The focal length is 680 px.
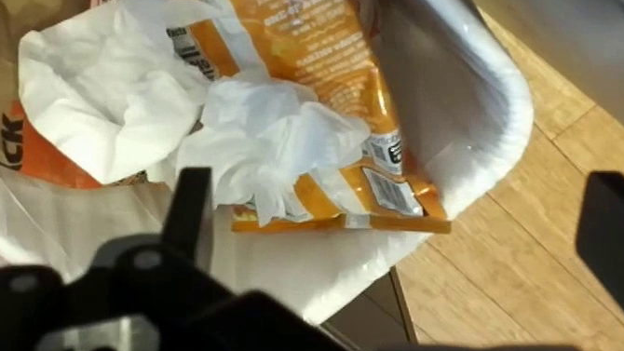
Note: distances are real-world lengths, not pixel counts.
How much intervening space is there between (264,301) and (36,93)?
24.0cm

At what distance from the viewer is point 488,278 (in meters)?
1.315

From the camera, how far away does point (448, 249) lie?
1.274 meters

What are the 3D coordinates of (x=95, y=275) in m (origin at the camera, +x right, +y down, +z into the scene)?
(-0.038, 0.017, 0.118)

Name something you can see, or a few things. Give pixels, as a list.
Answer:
- lined trash bin (484, 154)

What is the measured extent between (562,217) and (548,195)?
0.183ft

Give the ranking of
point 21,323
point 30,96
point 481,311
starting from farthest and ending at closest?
1. point 481,311
2. point 30,96
3. point 21,323

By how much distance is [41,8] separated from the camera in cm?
31.5

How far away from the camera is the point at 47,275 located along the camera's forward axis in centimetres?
10.9

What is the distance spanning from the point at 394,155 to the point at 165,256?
0.223m

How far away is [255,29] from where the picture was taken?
1.004 ft

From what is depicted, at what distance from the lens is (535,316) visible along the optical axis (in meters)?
1.367

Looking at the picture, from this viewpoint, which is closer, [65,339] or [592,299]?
[65,339]

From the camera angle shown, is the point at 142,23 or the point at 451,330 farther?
the point at 451,330

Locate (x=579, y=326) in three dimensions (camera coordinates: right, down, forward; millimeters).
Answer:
(512, 287, 1385)

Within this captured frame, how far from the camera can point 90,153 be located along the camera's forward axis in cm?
30.4

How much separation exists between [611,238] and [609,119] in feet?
3.644

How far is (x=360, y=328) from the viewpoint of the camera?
811 mm
